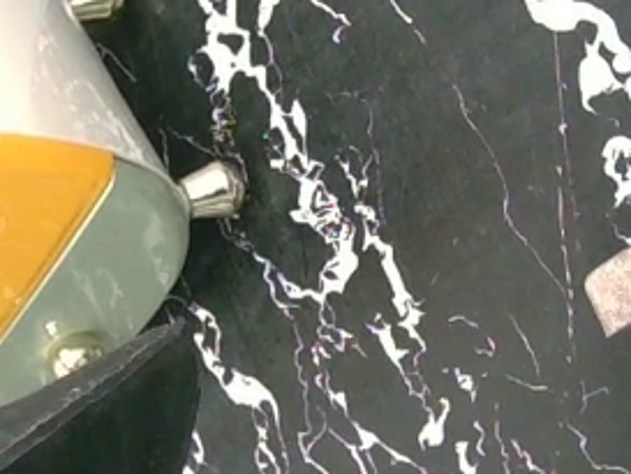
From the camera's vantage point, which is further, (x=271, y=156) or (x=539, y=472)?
(x=271, y=156)

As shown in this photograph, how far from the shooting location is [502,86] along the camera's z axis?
332 millimetres

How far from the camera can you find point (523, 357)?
332mm

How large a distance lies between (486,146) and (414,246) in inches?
2.01

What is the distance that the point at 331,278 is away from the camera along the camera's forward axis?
1.283ft

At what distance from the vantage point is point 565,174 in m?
0.317

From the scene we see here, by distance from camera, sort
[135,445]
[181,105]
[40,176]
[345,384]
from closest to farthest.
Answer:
[135,445] → [40,176] → [345,384] → [181,105]

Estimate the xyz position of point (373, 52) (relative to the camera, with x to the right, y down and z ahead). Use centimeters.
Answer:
(2.4, -7.6, 37.2)

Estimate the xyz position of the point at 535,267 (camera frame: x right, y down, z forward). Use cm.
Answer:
(8.1, 1.1, 32.7)

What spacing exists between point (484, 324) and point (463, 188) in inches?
2.08

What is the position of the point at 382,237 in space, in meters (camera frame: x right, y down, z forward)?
(0.028, 0.000, 0.372)

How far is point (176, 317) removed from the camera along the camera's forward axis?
45.7cm

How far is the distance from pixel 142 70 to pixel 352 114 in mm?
137

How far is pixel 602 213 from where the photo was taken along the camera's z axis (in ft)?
1.012

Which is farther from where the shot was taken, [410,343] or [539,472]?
[410,343]

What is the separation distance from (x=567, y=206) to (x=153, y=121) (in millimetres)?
226

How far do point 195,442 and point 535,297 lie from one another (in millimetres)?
201

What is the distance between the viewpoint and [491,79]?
336 mm

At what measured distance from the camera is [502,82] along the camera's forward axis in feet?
1.090

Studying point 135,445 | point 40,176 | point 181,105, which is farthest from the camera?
point 181,105

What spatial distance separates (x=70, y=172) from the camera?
0.318 metres

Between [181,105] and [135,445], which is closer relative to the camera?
[135,445]
